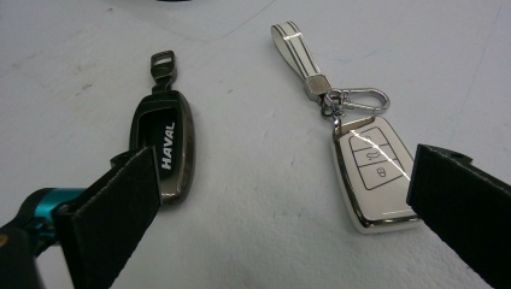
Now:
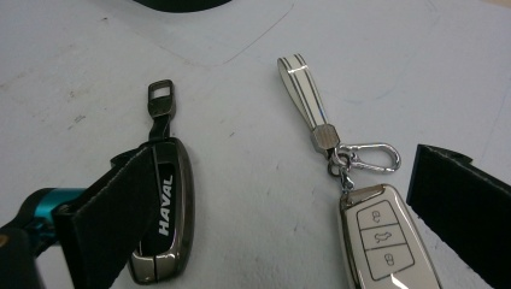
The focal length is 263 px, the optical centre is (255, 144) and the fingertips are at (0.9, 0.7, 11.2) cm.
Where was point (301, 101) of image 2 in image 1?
[295, 60]
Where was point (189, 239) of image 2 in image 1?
[190, 170]
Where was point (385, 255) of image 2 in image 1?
[377, 169]
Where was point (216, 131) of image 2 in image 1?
[215, 90]
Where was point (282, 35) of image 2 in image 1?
[276, 13]
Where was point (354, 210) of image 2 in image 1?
[347, 136]
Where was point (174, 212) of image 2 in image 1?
[176, 151]
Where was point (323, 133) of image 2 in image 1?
[315, 81]
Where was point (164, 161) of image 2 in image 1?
[167, 107]
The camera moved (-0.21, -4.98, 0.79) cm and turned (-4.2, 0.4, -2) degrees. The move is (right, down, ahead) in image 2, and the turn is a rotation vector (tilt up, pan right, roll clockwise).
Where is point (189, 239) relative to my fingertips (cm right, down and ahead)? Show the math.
Match in image 1: (190, 170)
Lens distortion: small
Corrected for the turn = (190, 170) rotated by (4.2, -0.4, 2) degrees = (188, 148)
Parallax in y = 148 - 239 = -91 px
Pixels from centre = 148 - 144 = 4 px
Depth = (focal length × move down - pixels from centre × move ahead) / parallax = (263 × (-4.98) - 4 × 0.79) / (-91) = (-1309.74 - 3.16) / (-91) = -1312.9 / (-91) = 14.4 cm
Right of the camera = (x - centre x) × depth / focal length = (189 - 255) × 14.4 / 263 = -3.6 cm
Down from the camera = (y - centre y) × depth / focal length = (239 - 144) × 14.4 / 263 = 5.2 cm
Offset = (right, down, depth) - fingertips = (-3.6, 5.2, 14.4) - (0.9, 0.7, 11.2) = (-4.5, 4.5, 3.2) cm
Between the fingers? no
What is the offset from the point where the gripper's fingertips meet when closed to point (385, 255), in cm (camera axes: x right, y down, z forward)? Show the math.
Match in image 1: (377, 169)
Lens distortion: small
Corrected for the turn = (377, 169) rotated by (4.2, -0.4, 2) degrees = (374, 154)
Parallax in y = 154 - 255 = -101 px
Pixels from centre = 154 - 144 = 10 px
Depth = (focal length × move down - pixels from centre × move ahead) / parallax = (263 × (-4.98) - 10 × 0.79) / (-101) = (-1309.74 - 7.9) / (-101) = -1317.64 / (-101) = 13.0 cm
Right of the camera = (x - centre x) × depth / focal length = (385 - 255) × 13.0 / 263 = 6.4 cm
Down from the camera = (y - centre y) × depth / focal length = (255 - 144) × 13.0 / 263 = 5.5 cm
Offset = (right, down, depth) - fingertips = (6.4, 5.5, 13.0) - (0.9, 0.7, 11.2) = (5.5, 4.8, 1.8) cm
Between the fingers? no
